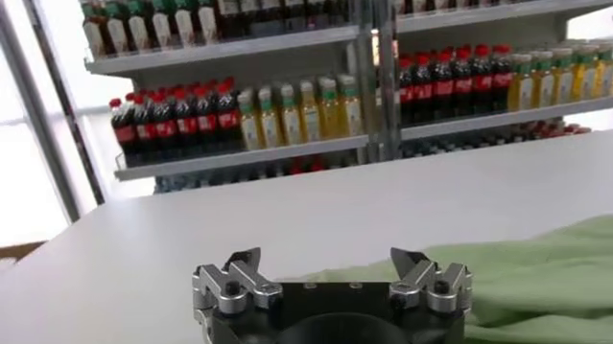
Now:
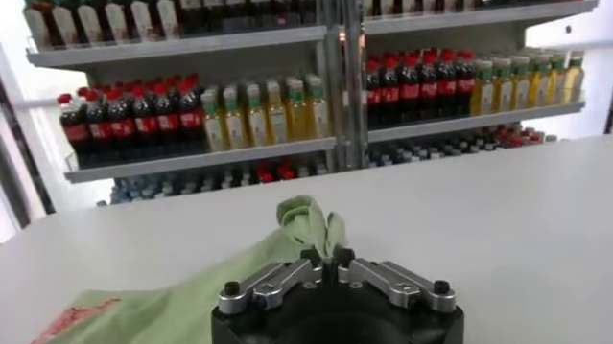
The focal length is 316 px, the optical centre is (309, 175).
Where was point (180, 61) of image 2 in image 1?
[217, 66]
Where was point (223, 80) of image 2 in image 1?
[258, 82]
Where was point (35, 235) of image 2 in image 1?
[99, 219]
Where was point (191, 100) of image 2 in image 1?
[228, 101]
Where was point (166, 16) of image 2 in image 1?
[206, 23]
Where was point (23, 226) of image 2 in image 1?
[74, 221]
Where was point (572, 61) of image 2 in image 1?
out of view
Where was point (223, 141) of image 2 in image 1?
[259, 140]
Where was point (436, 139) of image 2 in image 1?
[471, 136]
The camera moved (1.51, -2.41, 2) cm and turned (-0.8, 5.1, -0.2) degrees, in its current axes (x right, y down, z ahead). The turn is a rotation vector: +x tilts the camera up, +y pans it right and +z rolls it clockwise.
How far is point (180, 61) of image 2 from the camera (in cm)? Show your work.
In image 1: (217, 66)
Lens distortion: small
With the camera's turn undone = (217, 66) rotated by (0.8, -5.1, 0.2) degrees = (185, 57)
Shift in x = 185 − 180 = 5 px, too small to triangulate
Depth by eye ≈ 125.1 cm
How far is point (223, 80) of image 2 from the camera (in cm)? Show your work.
In image 1: (258, 82)
Lens distortion: small
With the camera's turn undone = (258, 82) rotated by (0.8, -5.1, 0.2) degrees = (229, 75)
Shift in x = 229 − 223 = 6 px, too small to triangulate
Depth by eye ≈ 130.6 cm
